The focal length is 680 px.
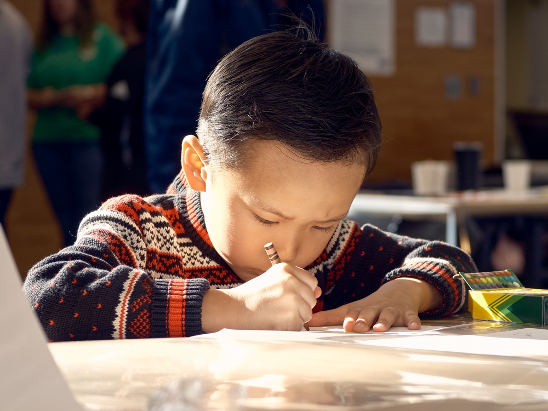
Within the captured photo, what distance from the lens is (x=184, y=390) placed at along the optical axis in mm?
375

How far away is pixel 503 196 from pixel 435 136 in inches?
109

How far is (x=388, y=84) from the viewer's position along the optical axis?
4.56 metres

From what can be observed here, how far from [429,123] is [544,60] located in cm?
194

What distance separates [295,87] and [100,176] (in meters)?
2.31

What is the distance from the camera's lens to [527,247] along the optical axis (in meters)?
2.46

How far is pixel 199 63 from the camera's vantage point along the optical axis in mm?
1547

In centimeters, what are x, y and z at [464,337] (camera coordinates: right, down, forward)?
(18, 13, 65)

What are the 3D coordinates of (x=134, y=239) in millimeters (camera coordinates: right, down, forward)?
(-175, 43, 849)

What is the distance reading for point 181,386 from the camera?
387 millimetres

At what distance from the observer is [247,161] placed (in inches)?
33.3

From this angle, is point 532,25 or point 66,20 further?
point 532,25

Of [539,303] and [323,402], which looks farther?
[539,303]

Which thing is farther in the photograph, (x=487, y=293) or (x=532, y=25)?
(x=532, y=25)

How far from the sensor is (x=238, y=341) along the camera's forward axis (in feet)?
1.84

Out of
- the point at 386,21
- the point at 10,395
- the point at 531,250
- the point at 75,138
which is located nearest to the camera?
the point at 10,395

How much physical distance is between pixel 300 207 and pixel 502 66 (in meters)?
4.63

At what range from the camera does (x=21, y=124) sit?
2.30m

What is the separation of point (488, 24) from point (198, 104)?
13.0ft

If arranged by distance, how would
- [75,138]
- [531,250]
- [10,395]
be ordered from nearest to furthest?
[10,395] < [531,250] < [75,138]

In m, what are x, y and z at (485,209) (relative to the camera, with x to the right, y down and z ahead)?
(0.58, 0.01, 1.84)

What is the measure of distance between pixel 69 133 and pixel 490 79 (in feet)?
10.5

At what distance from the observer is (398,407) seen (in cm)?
38
